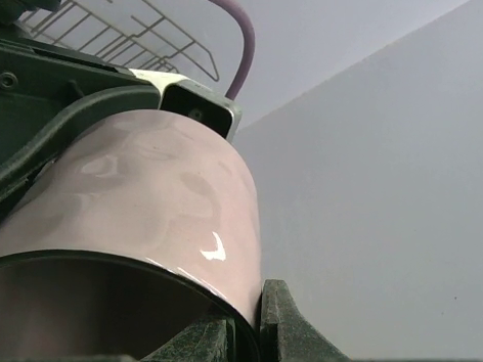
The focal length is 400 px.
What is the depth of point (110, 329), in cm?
15.6
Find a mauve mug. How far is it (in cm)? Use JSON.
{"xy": [131, 242], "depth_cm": 9.8}
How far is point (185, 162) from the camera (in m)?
0.130
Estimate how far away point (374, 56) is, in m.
0.888
